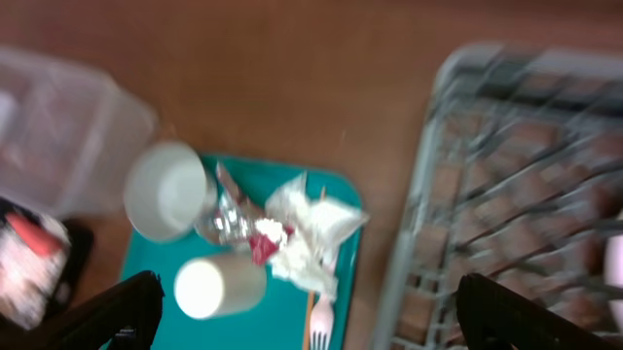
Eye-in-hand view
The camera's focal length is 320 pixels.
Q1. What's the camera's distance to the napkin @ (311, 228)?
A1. 34.3 centimetres

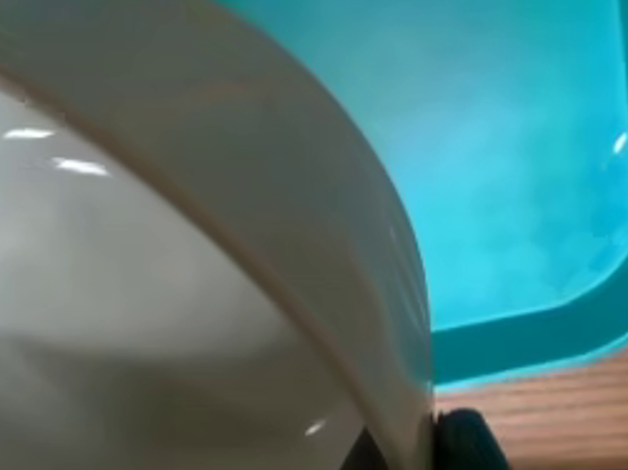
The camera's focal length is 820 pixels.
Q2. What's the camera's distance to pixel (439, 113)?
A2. 22.7 centimetres

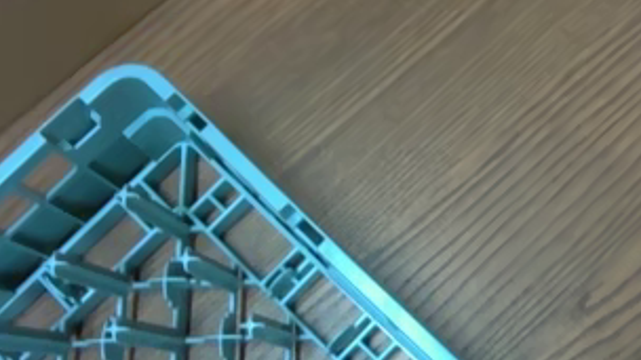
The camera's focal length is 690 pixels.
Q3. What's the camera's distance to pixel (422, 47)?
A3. 50.5 centimetres

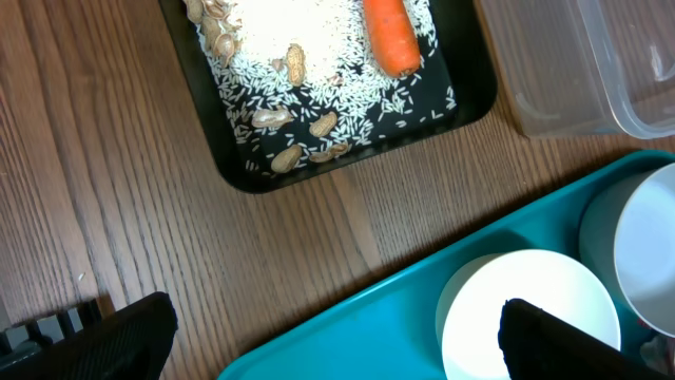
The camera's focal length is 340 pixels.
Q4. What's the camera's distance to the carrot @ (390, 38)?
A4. 22.5 centimetres

